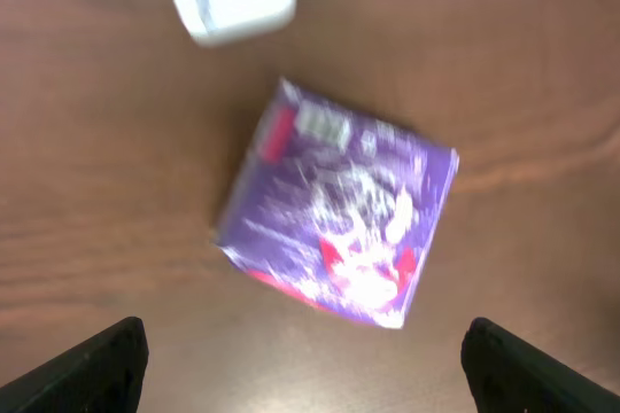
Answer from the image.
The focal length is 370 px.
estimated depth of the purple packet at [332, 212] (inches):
8.7
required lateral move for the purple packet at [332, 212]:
right
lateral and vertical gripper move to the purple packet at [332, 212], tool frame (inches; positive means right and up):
(0.7, -1.1)
